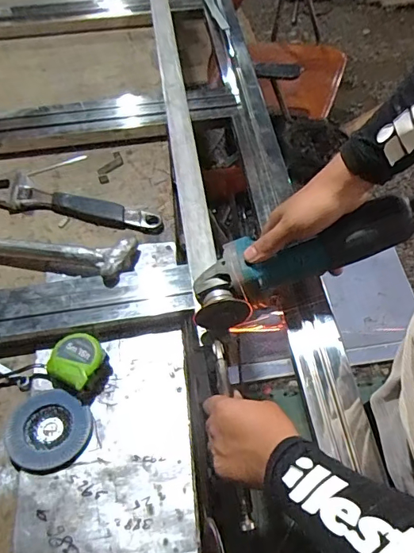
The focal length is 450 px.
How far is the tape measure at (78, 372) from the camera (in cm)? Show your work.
Edges: (51, 349), (107, 380)
Actual size ≈ 8.0 cm
Size in the image = √((107 − 51)² + (380 − 349)²) = 64 px
Depth = focal length × actual size / size in the image = 450 × 8.0 / 64 = 56.2 cm
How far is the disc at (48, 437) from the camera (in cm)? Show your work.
Edges: (4, 432), (93, 431)
Actual size ≈ 10.4 cm
Size in the image = √((93 − 4)² + (432 − 431)²) = 89 px
Depth = focal length × actual size / size in the image = 450 × 10.4 / 89 = 52.6 cm
